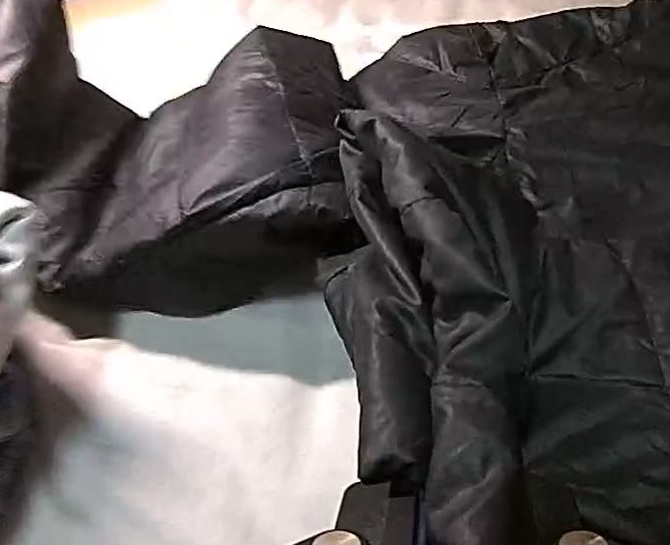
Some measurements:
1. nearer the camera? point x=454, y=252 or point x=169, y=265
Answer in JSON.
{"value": "point x=454, y=252"}
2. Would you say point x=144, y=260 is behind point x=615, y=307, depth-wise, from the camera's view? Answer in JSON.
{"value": true}
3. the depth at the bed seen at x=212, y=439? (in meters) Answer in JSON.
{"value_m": 0.217}
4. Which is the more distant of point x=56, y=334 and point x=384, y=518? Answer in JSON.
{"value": "point x=56, y=334"}
